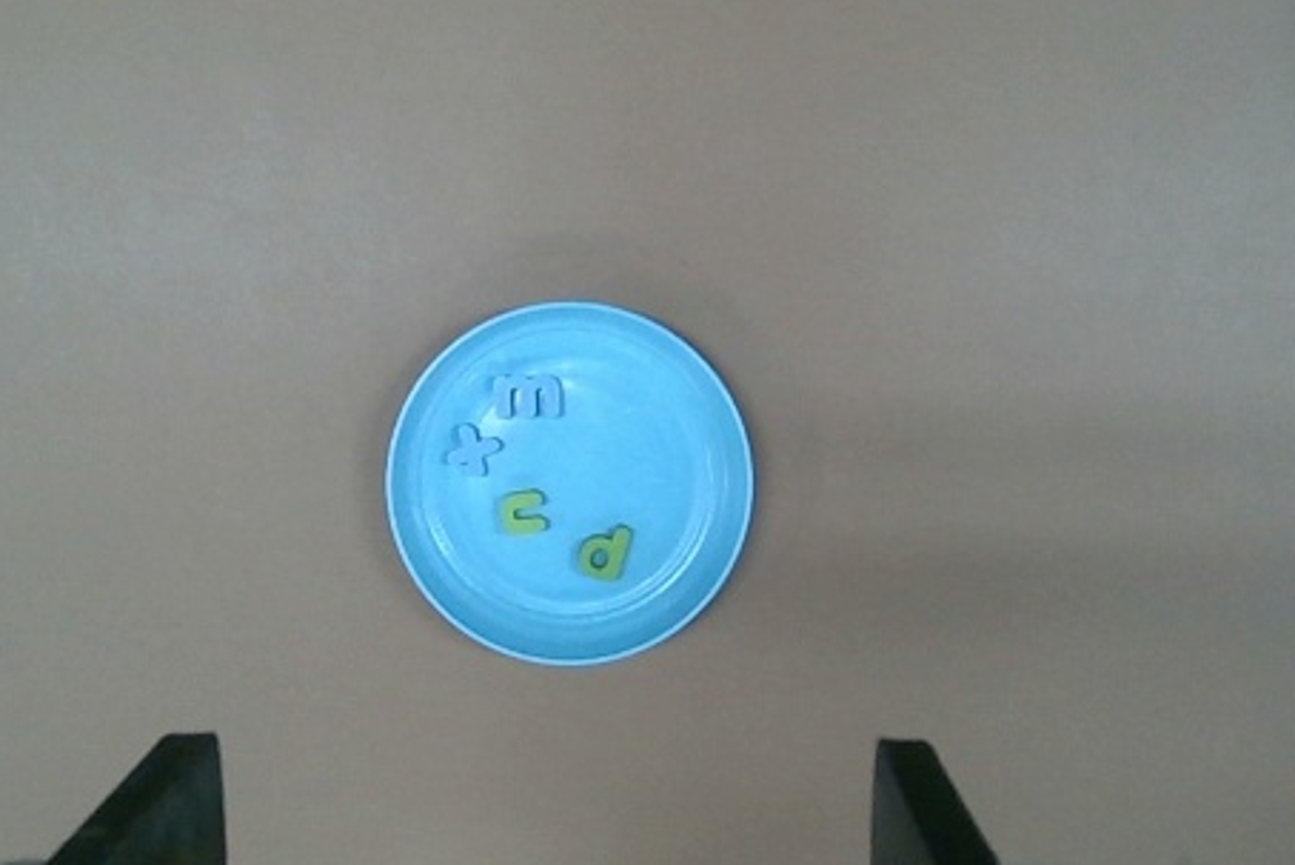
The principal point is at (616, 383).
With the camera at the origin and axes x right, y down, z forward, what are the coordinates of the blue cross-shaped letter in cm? (-8.1, 3.7, 62.0)
